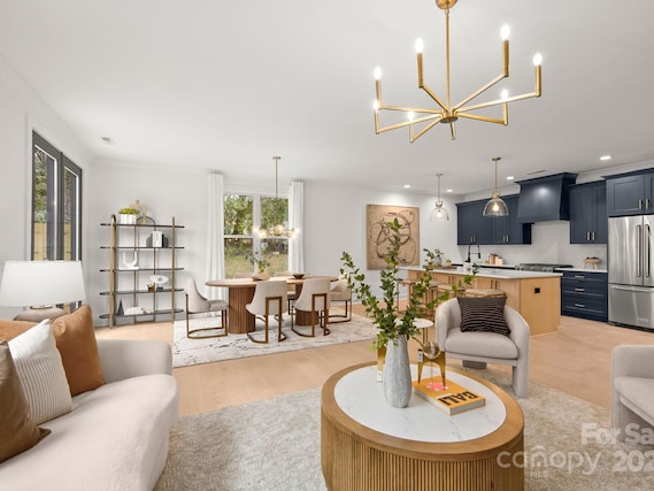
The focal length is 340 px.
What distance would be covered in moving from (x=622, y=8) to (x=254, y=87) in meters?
2.64

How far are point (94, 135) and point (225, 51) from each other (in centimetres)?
289

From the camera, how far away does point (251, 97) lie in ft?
10.6

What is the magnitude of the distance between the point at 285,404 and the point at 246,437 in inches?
19.8

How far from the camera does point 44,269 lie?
2.13 metres

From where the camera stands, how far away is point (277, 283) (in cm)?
444

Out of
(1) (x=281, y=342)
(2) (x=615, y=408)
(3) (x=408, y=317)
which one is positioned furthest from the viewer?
(1) (x=281, y=342)

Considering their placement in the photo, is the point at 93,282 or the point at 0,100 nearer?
the point at 0,100

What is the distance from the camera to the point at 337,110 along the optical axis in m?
3.55

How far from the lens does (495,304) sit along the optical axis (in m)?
3.09

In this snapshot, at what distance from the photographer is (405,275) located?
8.17m

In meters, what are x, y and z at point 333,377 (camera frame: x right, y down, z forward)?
(0.04, 0.81, 2.06)

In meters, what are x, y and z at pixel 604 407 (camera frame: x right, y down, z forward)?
(2.13, 1.24, 2.55)

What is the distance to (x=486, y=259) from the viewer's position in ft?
27.1

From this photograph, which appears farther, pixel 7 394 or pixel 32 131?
pixel 32 131

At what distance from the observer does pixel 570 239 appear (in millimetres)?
6302

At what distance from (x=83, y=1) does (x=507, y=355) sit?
12.5 feet

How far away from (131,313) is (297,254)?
3.05 m

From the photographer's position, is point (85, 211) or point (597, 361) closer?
point (597, 361)

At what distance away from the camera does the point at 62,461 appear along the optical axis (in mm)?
1191

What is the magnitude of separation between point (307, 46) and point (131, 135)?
120 inches

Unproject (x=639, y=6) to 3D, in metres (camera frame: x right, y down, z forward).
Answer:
(1.85, -1.41, 1.97)

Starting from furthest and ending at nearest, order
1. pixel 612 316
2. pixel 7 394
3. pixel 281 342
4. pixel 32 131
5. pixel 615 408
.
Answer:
pixel 612 316, pixel 281 342, pixel 32 131, pixel 615 408, pixel 7 394
